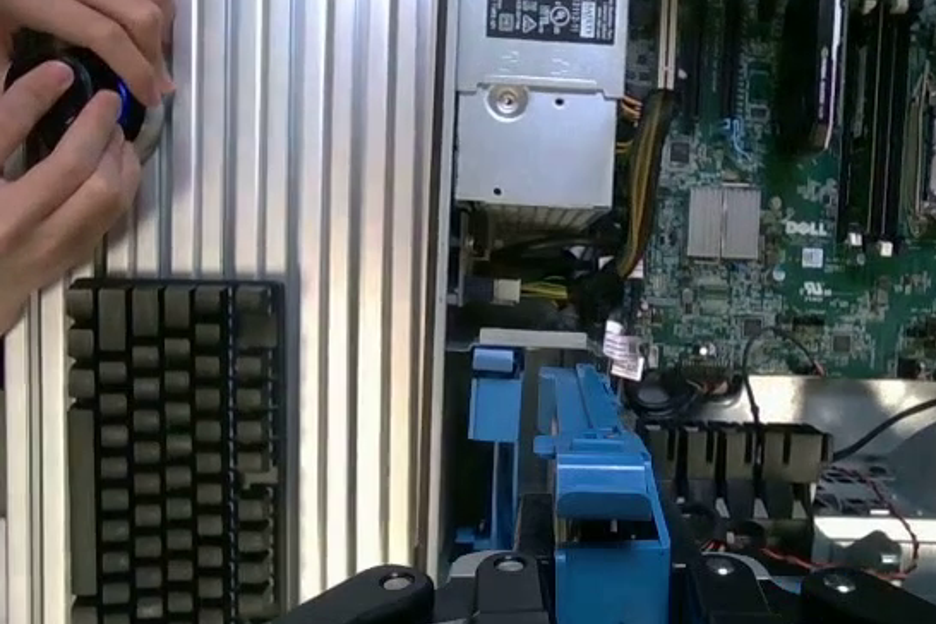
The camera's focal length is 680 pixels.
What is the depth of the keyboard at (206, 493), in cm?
39.0
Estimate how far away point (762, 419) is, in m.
0.440
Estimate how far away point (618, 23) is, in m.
0.266
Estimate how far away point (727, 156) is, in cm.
41.9
